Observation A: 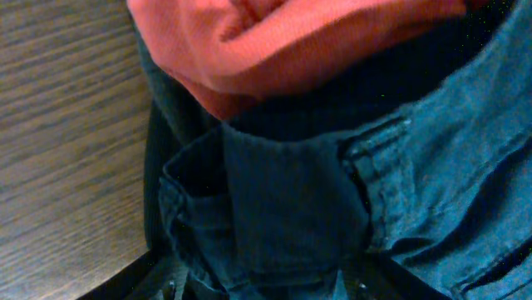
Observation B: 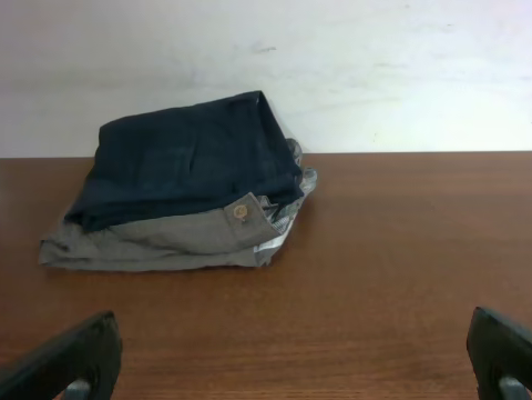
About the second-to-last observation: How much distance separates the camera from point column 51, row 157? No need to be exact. 8 centimetres
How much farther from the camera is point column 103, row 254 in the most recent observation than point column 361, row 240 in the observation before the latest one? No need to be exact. 30 centimetres
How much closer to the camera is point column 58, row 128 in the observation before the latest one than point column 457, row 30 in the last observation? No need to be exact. 42 centimetres
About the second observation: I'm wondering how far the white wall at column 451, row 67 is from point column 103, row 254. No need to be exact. 54 centimetres
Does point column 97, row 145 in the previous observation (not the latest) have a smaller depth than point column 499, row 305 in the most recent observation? Yes
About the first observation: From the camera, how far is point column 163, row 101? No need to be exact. 9 centimetres
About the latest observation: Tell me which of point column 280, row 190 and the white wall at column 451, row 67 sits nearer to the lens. Point column 280, row 190
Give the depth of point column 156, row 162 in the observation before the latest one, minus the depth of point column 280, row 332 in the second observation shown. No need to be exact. -21 centimetres
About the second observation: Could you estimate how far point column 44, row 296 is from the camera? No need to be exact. 36 centimetres
